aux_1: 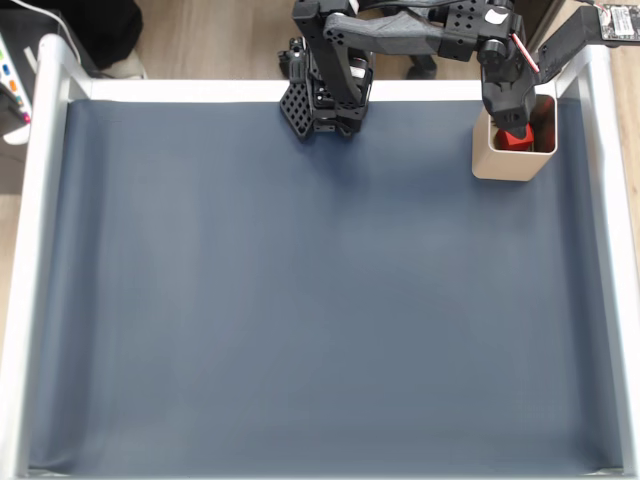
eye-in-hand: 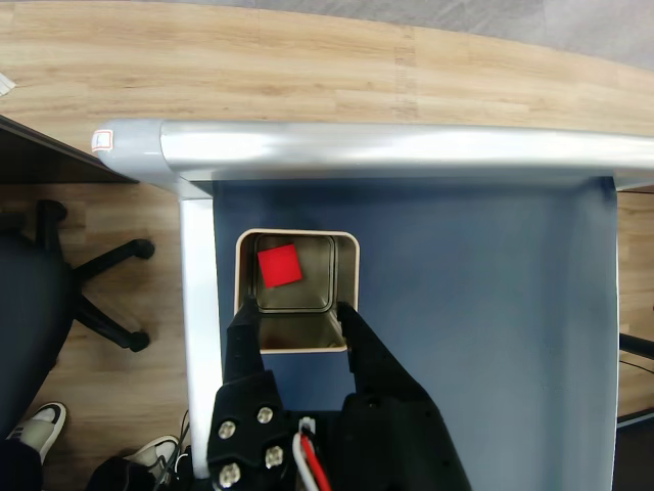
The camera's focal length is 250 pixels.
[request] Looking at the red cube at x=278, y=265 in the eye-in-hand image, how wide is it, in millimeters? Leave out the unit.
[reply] 34
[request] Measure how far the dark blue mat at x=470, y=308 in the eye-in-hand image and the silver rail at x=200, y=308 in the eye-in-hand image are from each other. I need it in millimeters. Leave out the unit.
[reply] 272
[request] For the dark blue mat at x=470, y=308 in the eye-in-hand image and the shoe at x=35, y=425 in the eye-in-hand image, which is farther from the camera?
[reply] shoe
